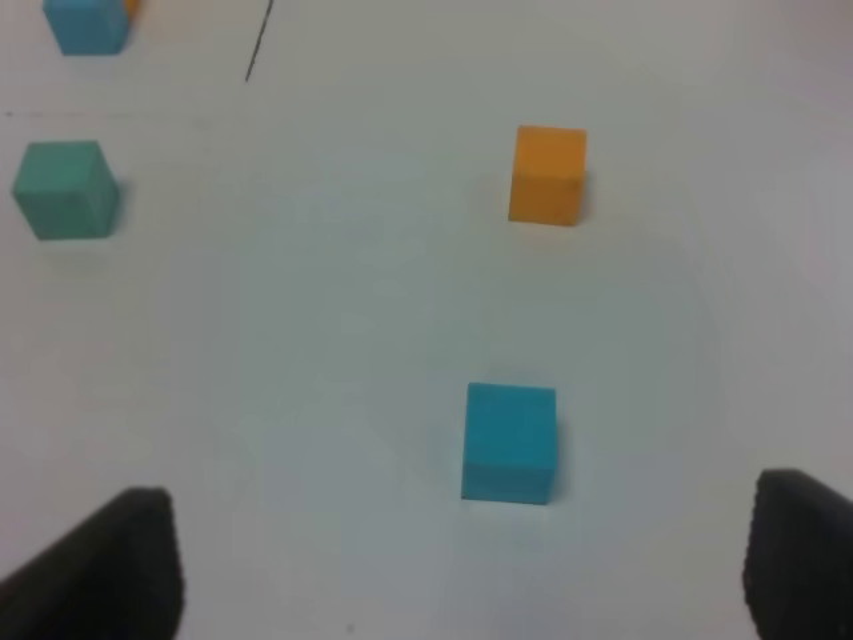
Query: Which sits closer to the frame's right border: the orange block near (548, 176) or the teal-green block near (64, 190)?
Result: The orange block
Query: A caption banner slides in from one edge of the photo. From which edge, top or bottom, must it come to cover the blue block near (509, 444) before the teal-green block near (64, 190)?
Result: Bottom
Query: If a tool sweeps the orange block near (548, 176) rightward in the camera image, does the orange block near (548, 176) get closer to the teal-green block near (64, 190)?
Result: No
